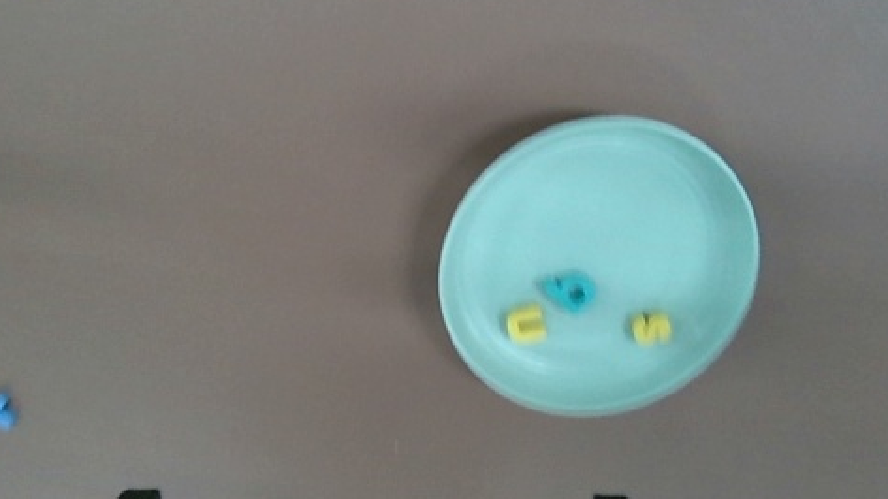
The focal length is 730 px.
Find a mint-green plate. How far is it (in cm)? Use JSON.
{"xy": [621, 200], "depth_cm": 45.2}
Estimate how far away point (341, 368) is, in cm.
49.8
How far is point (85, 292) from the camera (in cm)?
47.2
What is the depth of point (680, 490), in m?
0.545
